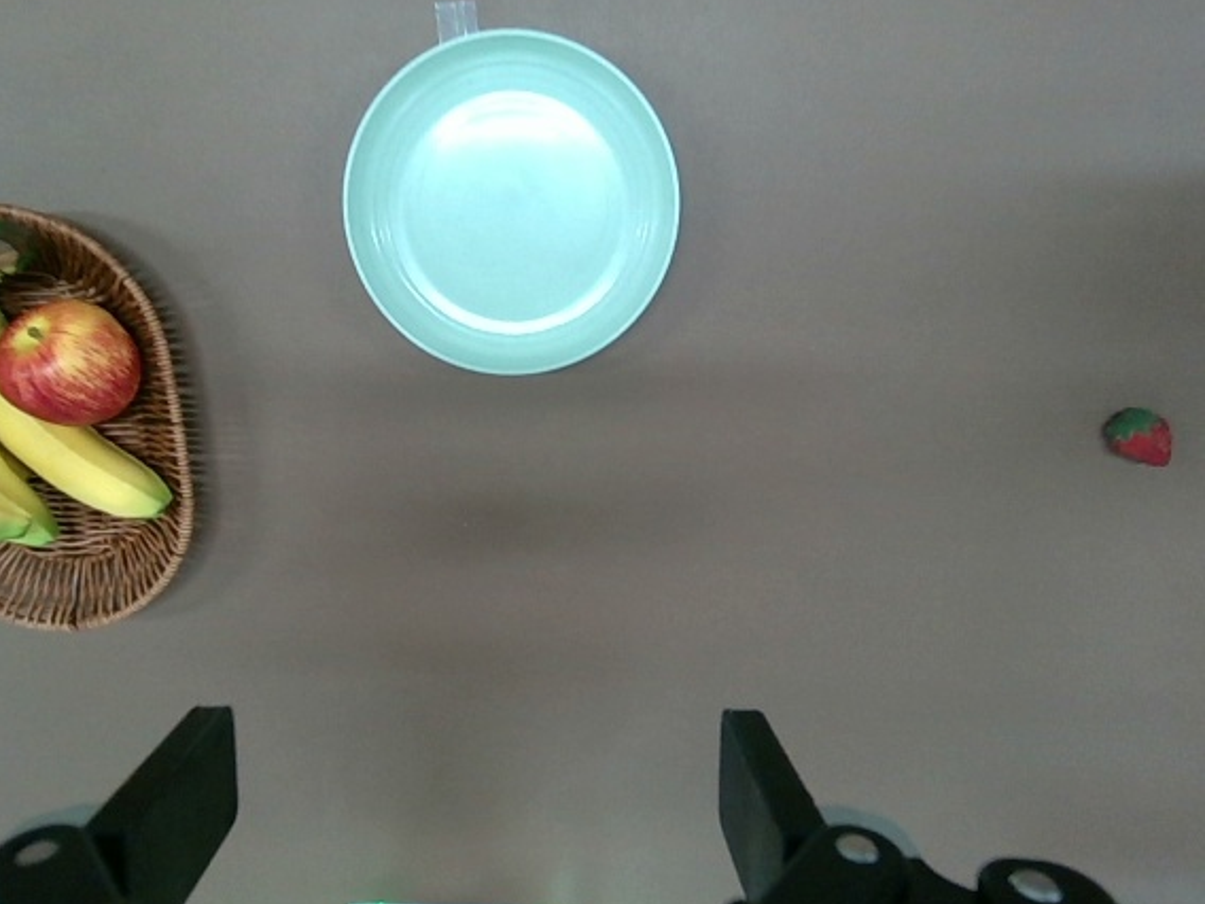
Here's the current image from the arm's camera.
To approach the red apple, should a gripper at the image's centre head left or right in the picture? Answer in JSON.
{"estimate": "left"}
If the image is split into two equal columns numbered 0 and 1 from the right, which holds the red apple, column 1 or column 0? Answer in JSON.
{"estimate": "column 1"}
